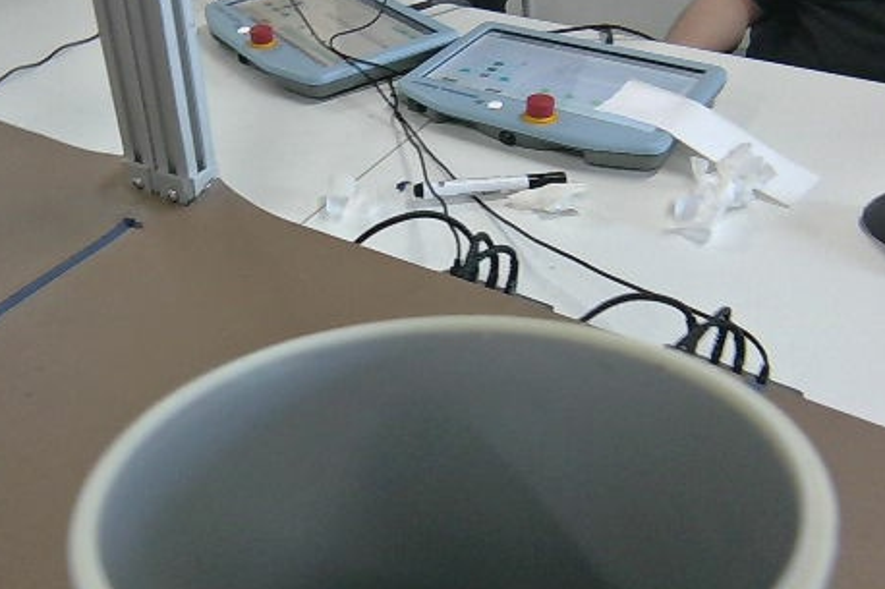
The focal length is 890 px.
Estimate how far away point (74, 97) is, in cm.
103.6
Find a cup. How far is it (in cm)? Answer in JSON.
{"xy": [433, 532], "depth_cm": 14.3}
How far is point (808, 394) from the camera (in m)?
0.608
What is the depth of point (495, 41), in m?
1.043
